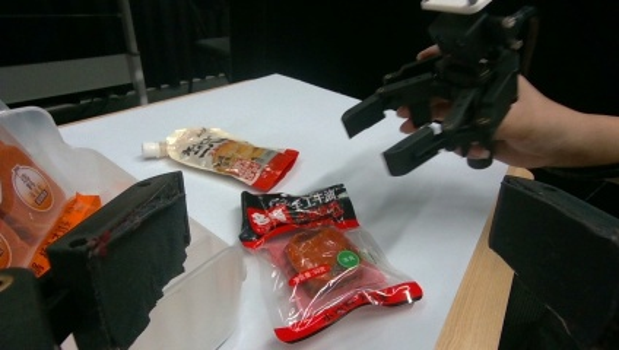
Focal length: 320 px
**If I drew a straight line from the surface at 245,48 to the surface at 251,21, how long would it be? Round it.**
about 13cm

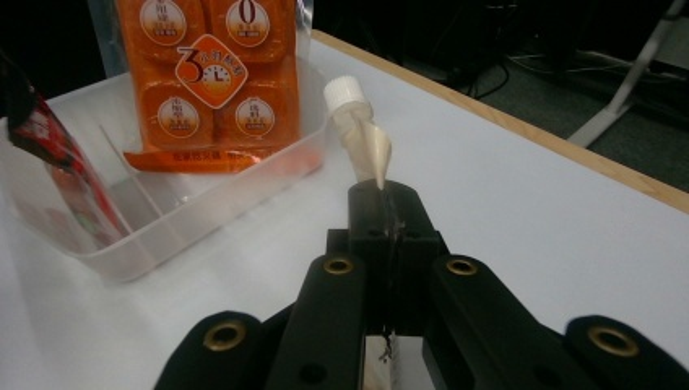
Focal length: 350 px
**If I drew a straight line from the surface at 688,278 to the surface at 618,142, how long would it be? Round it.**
about 136cm

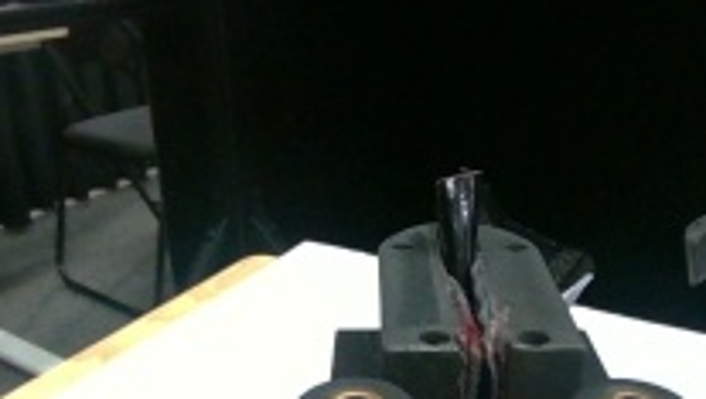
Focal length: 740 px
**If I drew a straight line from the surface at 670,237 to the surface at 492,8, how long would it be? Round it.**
about 50cm

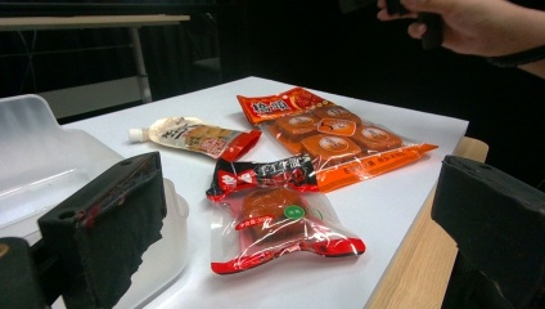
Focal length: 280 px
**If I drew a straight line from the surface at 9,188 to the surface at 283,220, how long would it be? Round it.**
about 28cm

